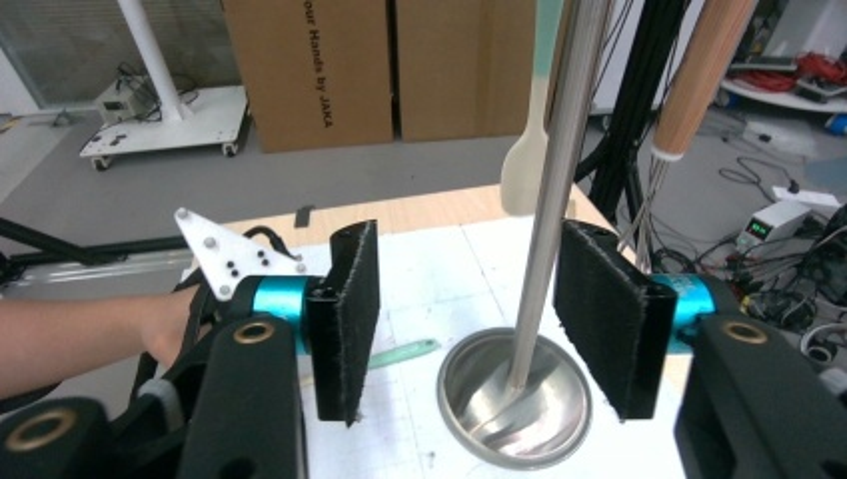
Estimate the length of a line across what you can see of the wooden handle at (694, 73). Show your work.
Actual span: about 1.9 cm
Opposite edges: (679, 67), (718, 84)
Apparent span = sqrt((718 - 679)^2 + (84 - 67)^2) = 43 px
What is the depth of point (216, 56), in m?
2.44
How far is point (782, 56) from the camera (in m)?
2.23
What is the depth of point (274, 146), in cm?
198.8
